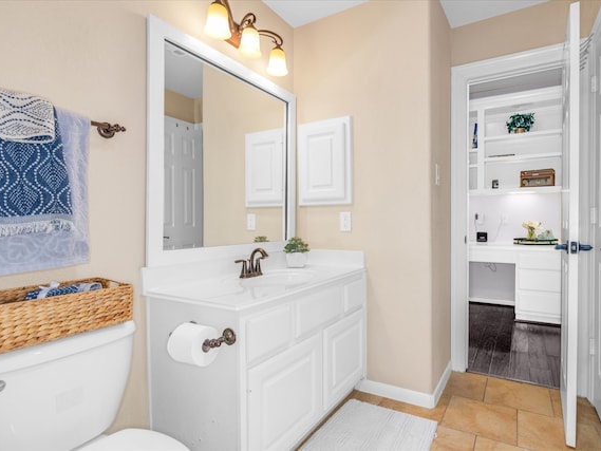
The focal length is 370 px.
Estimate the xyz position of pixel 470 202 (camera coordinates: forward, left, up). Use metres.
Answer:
(4.55, -2.15, 0.29)

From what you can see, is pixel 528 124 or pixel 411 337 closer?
pixel 411 337

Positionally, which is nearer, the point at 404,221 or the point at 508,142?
the point at 404,221

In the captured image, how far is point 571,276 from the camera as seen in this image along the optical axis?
1.70 m

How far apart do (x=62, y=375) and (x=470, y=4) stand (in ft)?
9.41

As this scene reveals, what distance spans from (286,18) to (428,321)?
2.16m

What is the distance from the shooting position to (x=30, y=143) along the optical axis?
45.9 inches

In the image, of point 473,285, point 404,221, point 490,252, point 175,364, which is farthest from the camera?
point 473,285

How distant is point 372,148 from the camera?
2264 millimetres

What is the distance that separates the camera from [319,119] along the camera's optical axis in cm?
246

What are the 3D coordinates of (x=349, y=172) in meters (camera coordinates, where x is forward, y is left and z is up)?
(2.32, -0.31, 0.34)

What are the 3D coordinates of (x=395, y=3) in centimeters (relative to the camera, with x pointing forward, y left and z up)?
(218, -57, 133)

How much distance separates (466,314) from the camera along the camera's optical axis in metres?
2.64

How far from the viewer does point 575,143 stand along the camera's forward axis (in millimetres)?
1685

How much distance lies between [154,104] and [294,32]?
4.73 ft

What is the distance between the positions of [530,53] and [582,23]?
29 cm

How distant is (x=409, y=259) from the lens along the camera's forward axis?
2158 mm

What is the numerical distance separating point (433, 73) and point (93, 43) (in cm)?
176

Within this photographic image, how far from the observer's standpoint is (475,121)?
14.2ft

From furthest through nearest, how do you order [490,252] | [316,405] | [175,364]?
1. [490,252]
2. [316,405]
3. [175,364]

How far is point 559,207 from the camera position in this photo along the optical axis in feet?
13.4

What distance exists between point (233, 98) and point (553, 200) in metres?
3.88
